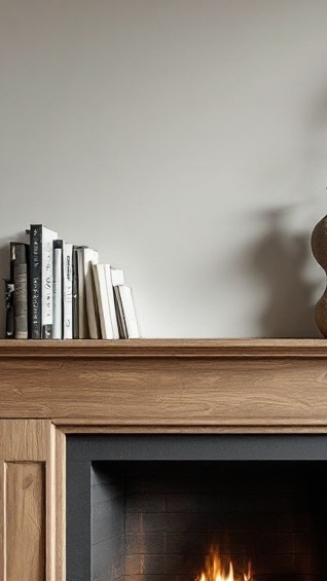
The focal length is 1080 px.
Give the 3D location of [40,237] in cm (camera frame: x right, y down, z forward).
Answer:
(-38, -17, 339)

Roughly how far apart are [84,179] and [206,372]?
2.49 feet

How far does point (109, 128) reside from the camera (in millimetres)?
3601

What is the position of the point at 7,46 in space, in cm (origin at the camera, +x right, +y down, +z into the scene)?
(-51, -80, 363)

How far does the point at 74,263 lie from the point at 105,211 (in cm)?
22

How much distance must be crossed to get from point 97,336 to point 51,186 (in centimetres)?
54

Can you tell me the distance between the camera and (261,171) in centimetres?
358

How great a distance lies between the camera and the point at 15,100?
11.9ft

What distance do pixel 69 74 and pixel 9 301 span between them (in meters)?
0.79

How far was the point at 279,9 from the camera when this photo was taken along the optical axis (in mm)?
3611

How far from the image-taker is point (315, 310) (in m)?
3.48

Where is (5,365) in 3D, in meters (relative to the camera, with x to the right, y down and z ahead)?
(-0.50, 0.24, 3.43)

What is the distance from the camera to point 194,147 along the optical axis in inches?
141

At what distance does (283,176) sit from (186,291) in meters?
0.50

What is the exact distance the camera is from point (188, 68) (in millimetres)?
3611

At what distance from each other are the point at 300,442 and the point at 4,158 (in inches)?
52.7

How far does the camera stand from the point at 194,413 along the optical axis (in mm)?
3401

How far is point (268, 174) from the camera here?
3581 millimetres
